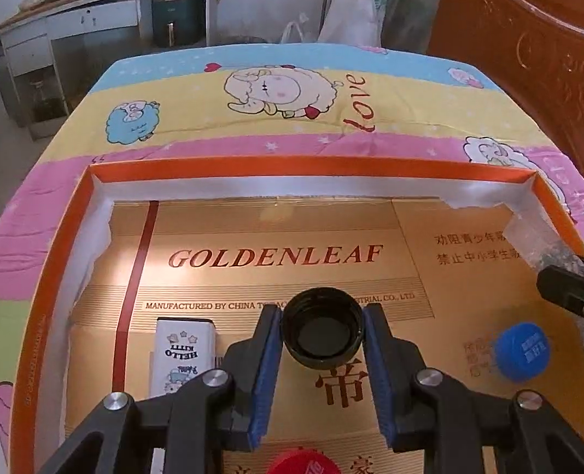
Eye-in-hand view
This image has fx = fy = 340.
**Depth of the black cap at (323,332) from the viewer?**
roughly 122 millimetres

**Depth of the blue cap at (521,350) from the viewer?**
roughly 126 millimetres

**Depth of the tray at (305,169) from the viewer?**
roughly 185 millimetres

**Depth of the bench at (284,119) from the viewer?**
roughly 265 millimetres

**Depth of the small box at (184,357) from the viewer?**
roughly 123 millimetres

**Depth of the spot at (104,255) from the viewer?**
roughly 169 millimetres

